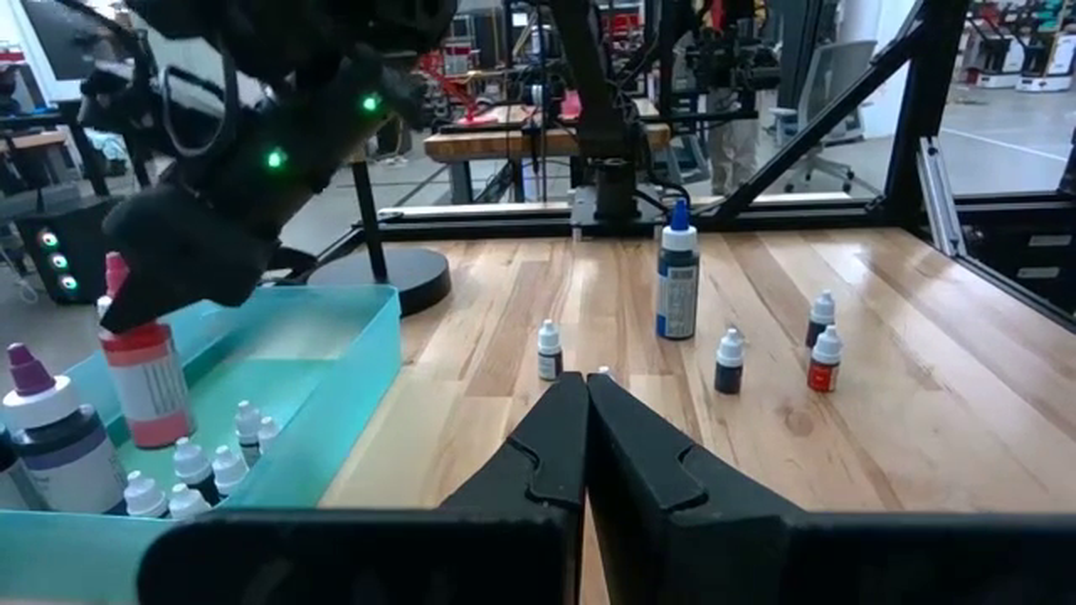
(1) Estimate the camera's range to the pink bottle at column 140, row 350.
[a] 19.8 centimetres
[b] 31.0 centimetres
Solution: b
(2) Check whether the blue-capped bottle at column 678, row 259 measures more than 1.8 centimetres from side to side.
[a] No
[b] Yes
Solution: b
(3) How long is the blue-capped bottle at column 678, row 259 from one end to the other?
[a] 5.8 centimetres
[b] 11.9 centimetres
Solution: b
